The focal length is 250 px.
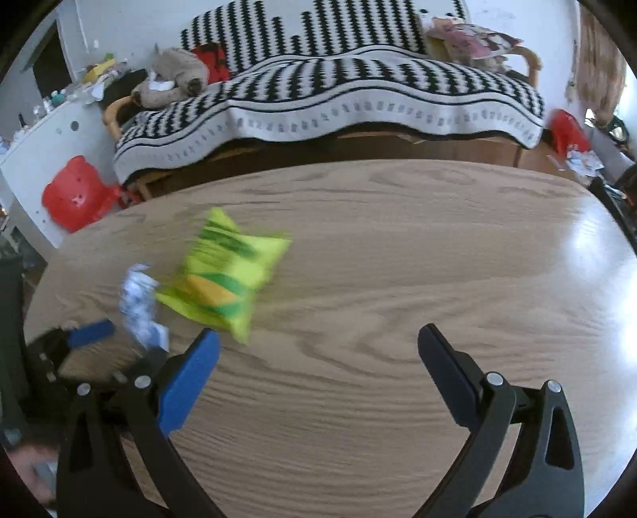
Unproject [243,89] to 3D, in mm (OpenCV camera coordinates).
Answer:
(-225, -505, 564)

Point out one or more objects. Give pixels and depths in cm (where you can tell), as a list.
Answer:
- snack bag [222,279]: 15.0 cm
- wrapper [139,307]: 15.7 cm
- red stool [76,195]

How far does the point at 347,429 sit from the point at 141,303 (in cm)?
17.9

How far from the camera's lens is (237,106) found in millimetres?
564

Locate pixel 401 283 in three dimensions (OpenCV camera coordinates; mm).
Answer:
(58, 15, 168)

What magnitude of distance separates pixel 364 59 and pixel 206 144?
572 mm

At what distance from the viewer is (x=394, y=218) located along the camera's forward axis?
0.673 feet

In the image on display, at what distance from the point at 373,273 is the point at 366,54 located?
3.440 feet

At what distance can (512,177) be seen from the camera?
222mm

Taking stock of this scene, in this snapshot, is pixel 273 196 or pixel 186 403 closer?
pixel 186 403

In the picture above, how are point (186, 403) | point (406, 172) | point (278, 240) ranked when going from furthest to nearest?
1. point (406, 172)
2. point (278, 240)
3. point (186, 403)

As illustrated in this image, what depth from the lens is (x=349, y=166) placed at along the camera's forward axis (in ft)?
0.85

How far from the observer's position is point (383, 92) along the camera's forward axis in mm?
522

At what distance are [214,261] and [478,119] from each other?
778mm

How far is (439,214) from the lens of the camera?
20.1 cm

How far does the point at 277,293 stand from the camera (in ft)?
0.59

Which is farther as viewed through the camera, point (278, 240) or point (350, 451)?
point (278, 240)

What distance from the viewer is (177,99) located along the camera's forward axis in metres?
0.65
